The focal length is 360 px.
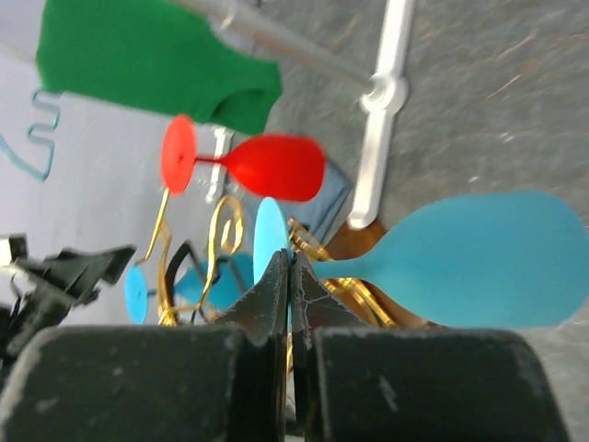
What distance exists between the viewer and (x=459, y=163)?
1.356ft

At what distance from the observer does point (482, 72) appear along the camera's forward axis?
15.73 inches

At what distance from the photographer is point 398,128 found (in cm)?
48.6

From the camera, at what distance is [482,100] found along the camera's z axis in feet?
1.31

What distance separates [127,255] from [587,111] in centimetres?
62.6

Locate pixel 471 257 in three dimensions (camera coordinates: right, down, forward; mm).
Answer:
(71, 14, 144)

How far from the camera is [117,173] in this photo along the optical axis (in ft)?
2.72

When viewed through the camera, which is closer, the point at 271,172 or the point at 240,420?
the point at 240,420

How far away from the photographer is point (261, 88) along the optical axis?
1.871 ft

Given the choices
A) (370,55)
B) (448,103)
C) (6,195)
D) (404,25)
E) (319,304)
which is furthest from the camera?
(6,195)

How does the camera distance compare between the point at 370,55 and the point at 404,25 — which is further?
the point at 370,55

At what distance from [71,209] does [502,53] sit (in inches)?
33.59

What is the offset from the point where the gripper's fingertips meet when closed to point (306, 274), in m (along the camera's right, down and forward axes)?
(0.005, 0.000, -0.037)

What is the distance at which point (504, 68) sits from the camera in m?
0.38

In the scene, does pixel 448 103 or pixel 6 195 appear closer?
pixel 448 103

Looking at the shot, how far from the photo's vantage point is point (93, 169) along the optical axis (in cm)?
80.0

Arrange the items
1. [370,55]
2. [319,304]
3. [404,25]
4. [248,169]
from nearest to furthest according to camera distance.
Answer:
[319,304] < [248,169] < [404,25] < [370,55]

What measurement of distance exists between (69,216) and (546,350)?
2.923 feet

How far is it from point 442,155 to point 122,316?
2.912ft

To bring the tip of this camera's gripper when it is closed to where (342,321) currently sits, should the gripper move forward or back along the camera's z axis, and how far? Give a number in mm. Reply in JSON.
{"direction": "back", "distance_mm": 71}

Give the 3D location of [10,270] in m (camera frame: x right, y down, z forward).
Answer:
(-0.398, 0.067, 0.498)

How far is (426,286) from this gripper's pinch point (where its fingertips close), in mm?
58

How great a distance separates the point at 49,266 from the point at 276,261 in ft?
1.60

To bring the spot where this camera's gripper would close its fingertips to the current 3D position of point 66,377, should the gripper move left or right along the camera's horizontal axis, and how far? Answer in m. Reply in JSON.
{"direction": "left", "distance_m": 0.018}

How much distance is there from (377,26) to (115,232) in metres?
0.73

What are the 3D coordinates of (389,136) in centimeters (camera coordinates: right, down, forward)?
(13.0, -11.7, 49.0)

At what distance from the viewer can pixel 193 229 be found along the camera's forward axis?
0.99m
